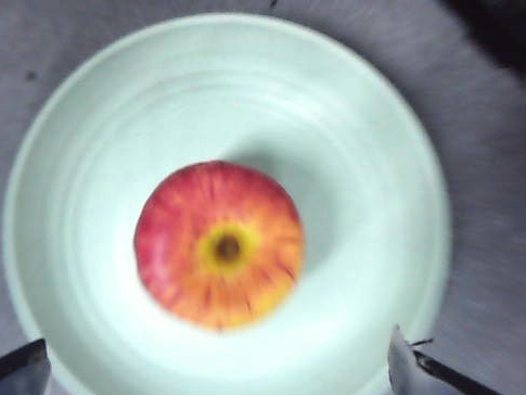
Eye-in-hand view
Is the apple less than 3.2 cm in width? Return a boolean.
Answer:
false
For moving the green plate seen at x=263, y=92 to the apple, state the direction in the image: up or down.
Answer:
down
